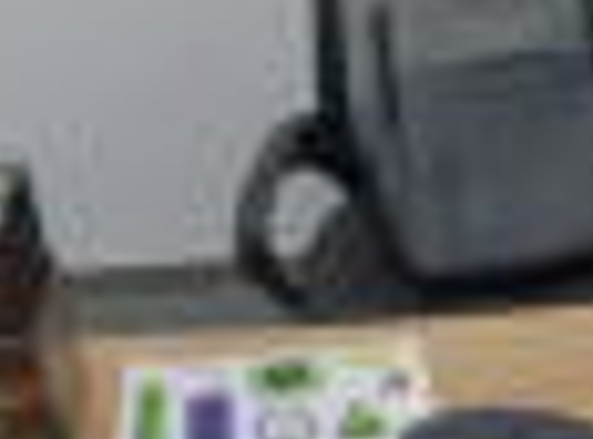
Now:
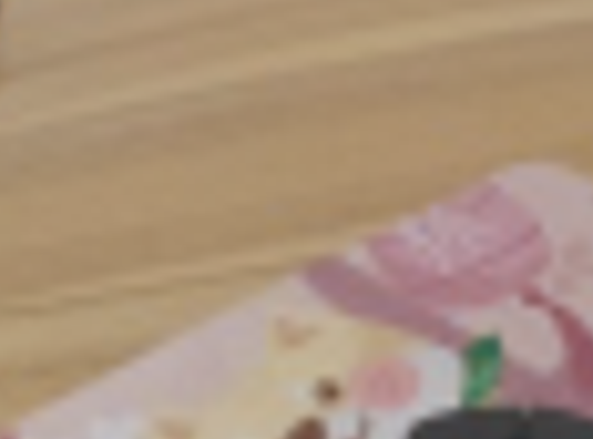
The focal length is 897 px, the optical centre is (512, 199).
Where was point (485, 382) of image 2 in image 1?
out of view
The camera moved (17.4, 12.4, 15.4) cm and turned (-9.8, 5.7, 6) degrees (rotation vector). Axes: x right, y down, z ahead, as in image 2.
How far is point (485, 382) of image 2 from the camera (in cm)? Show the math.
Same point in image 1: out of view, so can't triangulate
Estimated depth ≈ 23.7 cm
